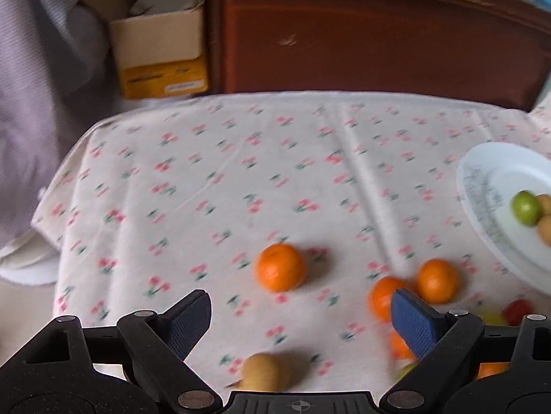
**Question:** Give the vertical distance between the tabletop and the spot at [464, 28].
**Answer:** ~0.108m

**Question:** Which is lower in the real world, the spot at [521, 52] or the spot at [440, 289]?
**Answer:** the spot at [440, 289]

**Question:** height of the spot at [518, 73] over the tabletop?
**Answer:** ~0.063m

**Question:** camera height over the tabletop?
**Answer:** ~0.213m

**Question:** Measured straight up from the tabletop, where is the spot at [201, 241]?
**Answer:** ~0.000m

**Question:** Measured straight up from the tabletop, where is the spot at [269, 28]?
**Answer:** ~0.081m

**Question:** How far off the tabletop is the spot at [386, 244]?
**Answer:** ~0.000m

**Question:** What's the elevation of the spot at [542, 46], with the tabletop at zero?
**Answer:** ~0.113m

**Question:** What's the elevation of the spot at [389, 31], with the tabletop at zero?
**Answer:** ~0.088m

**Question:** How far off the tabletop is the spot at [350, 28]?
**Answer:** ~0.086m

